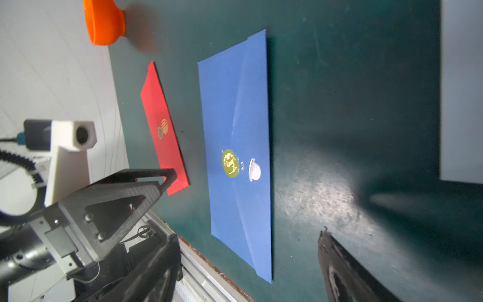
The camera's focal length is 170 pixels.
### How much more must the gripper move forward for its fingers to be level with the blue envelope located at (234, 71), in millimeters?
121mm

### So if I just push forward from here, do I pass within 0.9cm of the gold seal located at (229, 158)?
no

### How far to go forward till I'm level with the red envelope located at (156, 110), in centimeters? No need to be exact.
26cm

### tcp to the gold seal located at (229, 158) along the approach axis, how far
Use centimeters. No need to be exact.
11cm

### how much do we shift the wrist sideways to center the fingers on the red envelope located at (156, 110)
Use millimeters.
174mm to the left

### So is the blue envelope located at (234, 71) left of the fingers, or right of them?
left

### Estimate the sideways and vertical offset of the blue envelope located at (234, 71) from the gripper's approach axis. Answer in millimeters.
13mm to the left, 76mm up

